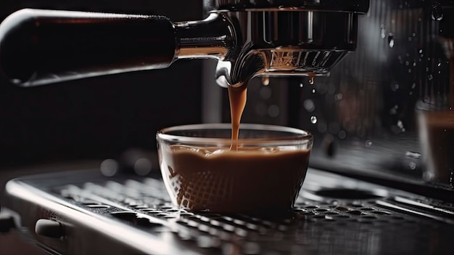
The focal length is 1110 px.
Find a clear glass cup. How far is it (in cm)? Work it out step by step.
Position in the image: (233, 170)
Opposite edges: (159, 164), (306, 168)
Size in pixels = sqrt((306 - 159)^2 + (168 - 164)^2) = 147 px
Real size ≈ 7.4 cm
Distance from the camera = focal length * real size / size in pixels = 1110 * 7.4 / 147 = 55.9 cm
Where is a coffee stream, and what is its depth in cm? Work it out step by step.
Position in the image: (236, 110)
Opposite edges: (233, 150), (238, 83)
Size in pixels = sqrt((238 - 233)^2 + (150 - 83)^2) = 67 px
Real size ≈ 3.5 cm
Distance from the camera = focal length * real size / size in pixels = 1110 * 3.5 / 67 = 58.0 cm
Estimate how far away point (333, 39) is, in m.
0.554
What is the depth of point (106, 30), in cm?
51.5
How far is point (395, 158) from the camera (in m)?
0.631
